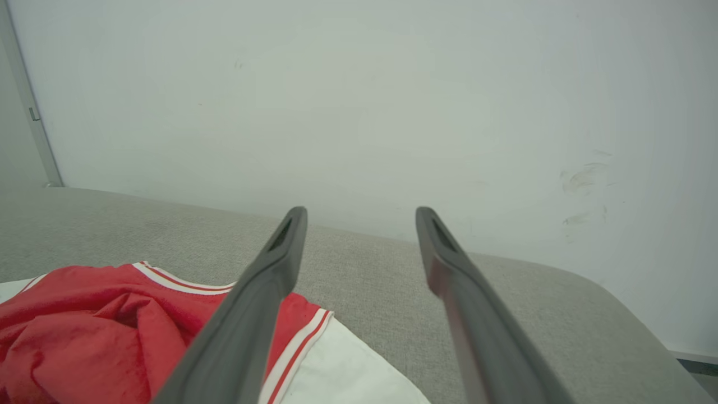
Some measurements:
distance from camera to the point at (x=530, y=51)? The depth is 0.473 m.
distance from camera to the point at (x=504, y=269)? The depth is 0.411 m.
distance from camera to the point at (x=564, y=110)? The depth is 0.496 m.
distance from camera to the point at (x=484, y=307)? The depth is 0.065 m.
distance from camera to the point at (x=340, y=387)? The depth is 0.214 m.
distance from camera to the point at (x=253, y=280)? The depth is 0.075 m.
